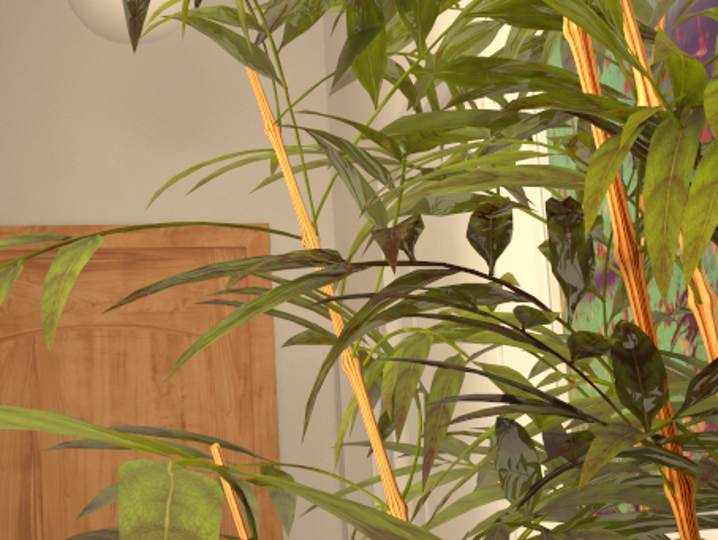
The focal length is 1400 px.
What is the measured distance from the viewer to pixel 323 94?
159 inches

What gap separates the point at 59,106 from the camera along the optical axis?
3.89 metres

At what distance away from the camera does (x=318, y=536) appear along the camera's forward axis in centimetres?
376

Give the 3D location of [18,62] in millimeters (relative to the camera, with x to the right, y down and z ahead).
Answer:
(-933, -567, 3897)

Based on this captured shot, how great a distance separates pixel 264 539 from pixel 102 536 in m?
3.29

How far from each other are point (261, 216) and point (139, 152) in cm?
38

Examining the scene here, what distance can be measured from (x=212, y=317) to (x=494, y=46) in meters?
1.74

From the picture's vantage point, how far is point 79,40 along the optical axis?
394cm

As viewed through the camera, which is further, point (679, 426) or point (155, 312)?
point (155, 312)

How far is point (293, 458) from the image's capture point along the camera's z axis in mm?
3792

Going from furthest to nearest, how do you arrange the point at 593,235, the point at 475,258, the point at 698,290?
the point at 475,258 > the point at 593,235 > the point at 698,290

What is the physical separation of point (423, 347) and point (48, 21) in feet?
11.5

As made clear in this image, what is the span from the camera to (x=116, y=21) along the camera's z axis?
2745 millimetres

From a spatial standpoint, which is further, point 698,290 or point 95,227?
point 95,227

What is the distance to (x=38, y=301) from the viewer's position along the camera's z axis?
3.78 meters

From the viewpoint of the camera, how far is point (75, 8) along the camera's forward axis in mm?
2781

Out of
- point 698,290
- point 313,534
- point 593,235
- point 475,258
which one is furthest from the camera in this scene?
point 313,534

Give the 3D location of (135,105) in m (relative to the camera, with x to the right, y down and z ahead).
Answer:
(-0.62, -0.46, 3.93)

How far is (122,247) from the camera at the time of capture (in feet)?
12.5

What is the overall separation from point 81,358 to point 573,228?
333 centimetres

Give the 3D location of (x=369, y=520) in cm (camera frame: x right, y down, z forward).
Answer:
(0, 7, 37)

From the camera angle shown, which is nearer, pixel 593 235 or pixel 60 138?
pixel 593 235

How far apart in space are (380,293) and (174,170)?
3478 millimetres
